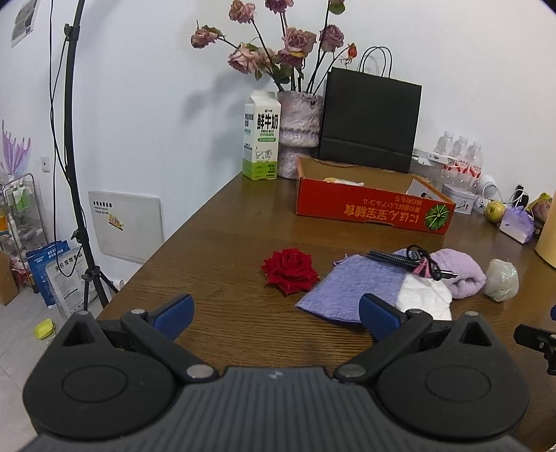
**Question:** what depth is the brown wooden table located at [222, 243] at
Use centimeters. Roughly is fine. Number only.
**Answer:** 37

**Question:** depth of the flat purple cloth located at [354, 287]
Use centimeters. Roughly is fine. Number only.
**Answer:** 27

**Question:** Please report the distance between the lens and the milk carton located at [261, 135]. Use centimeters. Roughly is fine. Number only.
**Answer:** 62

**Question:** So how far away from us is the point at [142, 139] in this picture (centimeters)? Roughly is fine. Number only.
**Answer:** 83

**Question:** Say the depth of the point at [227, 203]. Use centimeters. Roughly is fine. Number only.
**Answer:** 51

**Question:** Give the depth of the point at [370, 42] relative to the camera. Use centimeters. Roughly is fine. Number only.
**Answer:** 59

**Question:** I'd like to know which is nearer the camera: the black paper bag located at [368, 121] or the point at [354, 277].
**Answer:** point at [354, 277]

